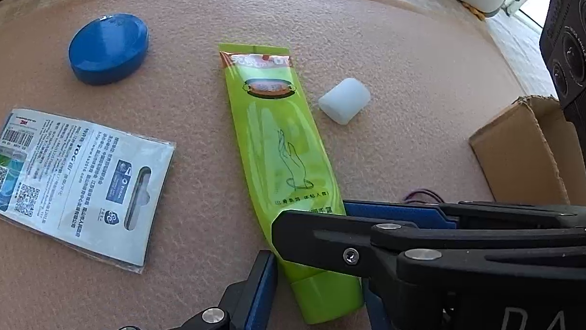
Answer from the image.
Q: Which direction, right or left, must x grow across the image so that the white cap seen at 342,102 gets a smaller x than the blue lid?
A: Left
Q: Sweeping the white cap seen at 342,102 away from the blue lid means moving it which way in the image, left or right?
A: Right
